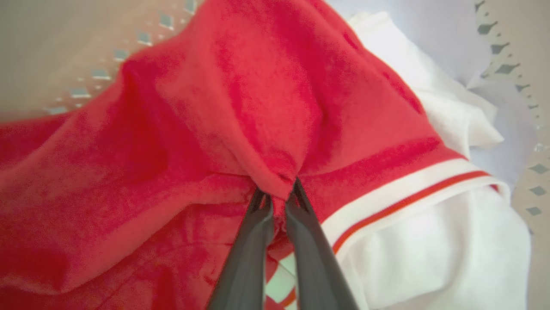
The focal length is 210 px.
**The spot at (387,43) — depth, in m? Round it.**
0.14 m from the camera.

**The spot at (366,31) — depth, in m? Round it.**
0.14 m from the camera.

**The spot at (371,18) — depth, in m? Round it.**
0.14 m from the camera.

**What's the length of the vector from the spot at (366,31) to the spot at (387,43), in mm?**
Straight line: 17 mm.

